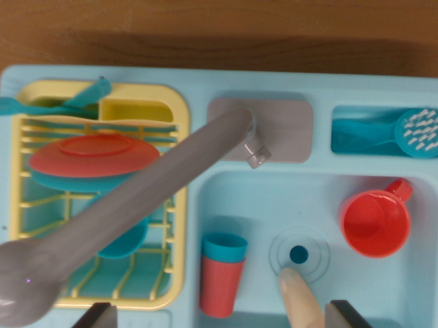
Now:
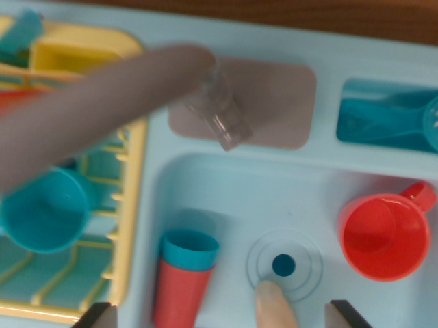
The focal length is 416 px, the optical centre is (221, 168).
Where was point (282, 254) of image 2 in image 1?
[296, 246]
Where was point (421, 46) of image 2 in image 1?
[388, 78]
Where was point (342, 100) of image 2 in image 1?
[333, 121]
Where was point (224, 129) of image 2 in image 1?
[252, 153]
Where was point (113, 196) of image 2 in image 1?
[167, 209]
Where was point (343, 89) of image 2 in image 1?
[333, 113]
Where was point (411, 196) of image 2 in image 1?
[393, 190]
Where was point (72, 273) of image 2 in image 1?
[134, 274]
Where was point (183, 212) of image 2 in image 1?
[215, 219]
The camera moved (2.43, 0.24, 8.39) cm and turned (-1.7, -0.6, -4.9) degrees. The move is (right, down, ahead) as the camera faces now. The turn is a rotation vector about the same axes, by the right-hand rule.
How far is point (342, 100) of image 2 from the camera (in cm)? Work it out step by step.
Same point in image 1: (333, 121)
Lens distortion: small
Corrected for the turn = (333, 121) rotated by (1.7, 0.6, 4.9) degrees = (342, 118)
Shift in y = 118 - 100 = 18 px
Pixels from centre = 118 - 168 = -50 px
Depth = (focal length · move down - pixels from centre · move ahead) / shift = (416 · 0.24 - (-50) · 8.39) / 18 = (99.84 - (-419.5)) / 18 = 519.34 / 18 = 28.9 cm
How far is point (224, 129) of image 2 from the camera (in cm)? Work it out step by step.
Same point in image 1: (252, 153)
Lens distortion: small
Corrected for the turn = (252, 153) rotated by (1.7, 0.6, 4.9) degrees = (258, 144)
Shift in x = 258 - 224 = 34 px
Pixels from centre = 258 - 221 = 37 px
Depth = (focal length · move right - pixels from centre · move ahead) / shift = (416 · 2.43 - 37 · 8.39) / 34 = (1010.88 - 310.43) / 34 = 700.45 / 34 = 20.6 cm
